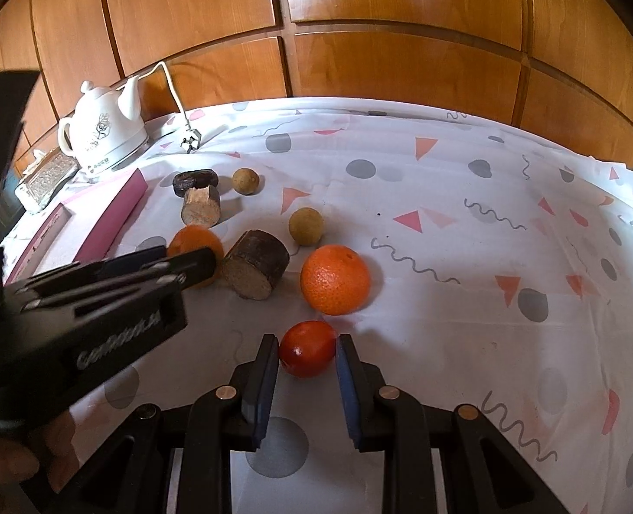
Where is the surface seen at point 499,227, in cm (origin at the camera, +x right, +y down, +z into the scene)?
(16.3, -2.8, 19.6)

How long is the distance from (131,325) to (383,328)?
12.4 centimetres

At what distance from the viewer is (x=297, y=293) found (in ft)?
0.53

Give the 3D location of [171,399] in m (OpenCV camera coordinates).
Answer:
(-0.078, 0.077, 0.114)

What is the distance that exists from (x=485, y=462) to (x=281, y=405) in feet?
0.32

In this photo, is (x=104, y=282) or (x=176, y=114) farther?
(x=176, y=114)

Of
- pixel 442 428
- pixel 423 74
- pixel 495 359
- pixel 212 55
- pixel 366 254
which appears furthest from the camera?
pixel 212 55

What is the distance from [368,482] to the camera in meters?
0.09

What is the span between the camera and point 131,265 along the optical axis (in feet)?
0.44

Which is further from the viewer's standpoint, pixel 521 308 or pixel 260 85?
pixel 260 85

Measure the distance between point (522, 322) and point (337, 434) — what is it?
13.6 centimetres

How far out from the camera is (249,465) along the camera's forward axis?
0.09 metres

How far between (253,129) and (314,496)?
0.41m

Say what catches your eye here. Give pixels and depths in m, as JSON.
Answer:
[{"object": "small red fruit", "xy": [308, 349], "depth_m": 0.111}]

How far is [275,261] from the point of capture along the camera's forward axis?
152mm

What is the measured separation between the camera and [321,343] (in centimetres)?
11.3

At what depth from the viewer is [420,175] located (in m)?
0.25

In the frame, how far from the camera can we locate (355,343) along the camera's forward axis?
0.14 metres
